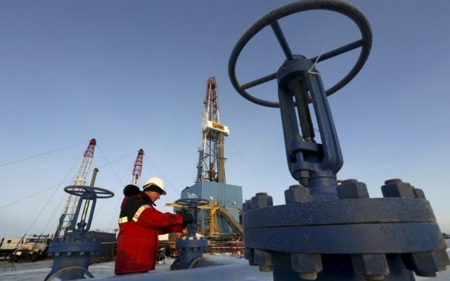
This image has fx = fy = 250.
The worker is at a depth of 2.68 metres.
